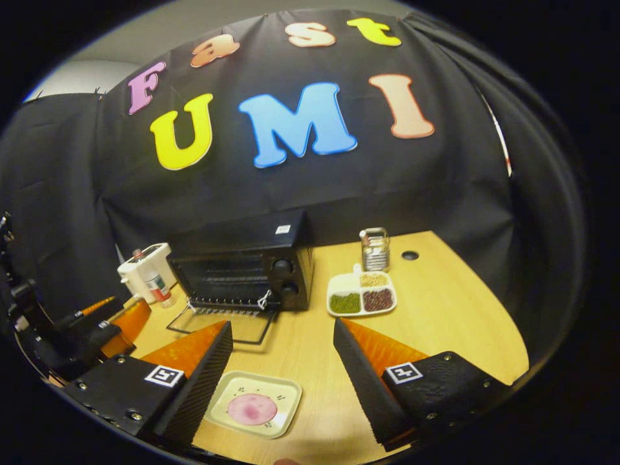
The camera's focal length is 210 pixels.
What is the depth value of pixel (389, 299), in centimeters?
41.2
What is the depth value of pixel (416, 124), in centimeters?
54.9
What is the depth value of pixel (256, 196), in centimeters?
69.0
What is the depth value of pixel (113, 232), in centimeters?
67.6
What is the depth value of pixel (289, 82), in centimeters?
52.4
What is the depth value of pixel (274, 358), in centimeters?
31.5
